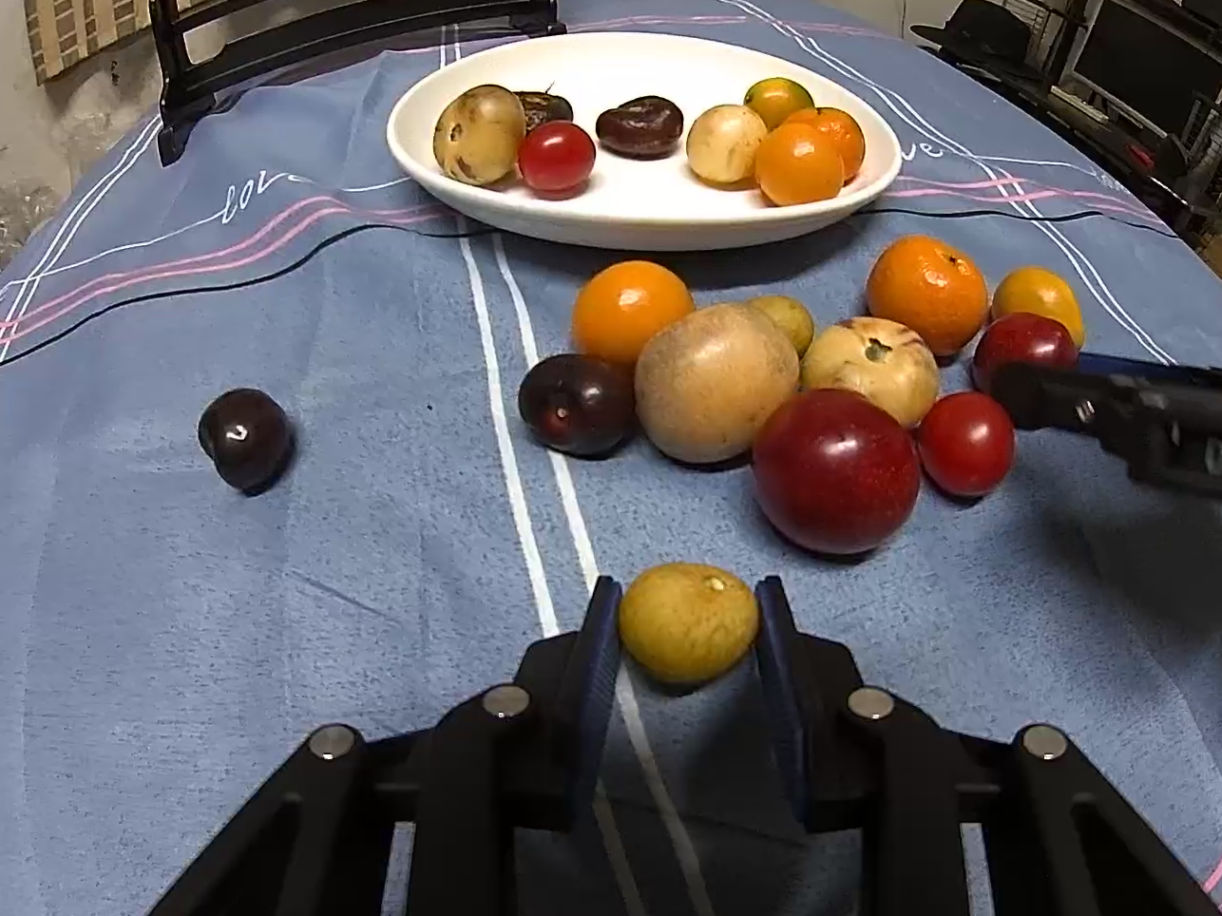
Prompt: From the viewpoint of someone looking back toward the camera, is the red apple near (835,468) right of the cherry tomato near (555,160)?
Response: no

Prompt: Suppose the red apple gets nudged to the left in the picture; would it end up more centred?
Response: yes

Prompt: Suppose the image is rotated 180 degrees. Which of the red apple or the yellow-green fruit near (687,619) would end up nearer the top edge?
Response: the yellow-green fruit

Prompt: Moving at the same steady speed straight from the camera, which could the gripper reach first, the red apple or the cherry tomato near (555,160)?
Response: the red apple

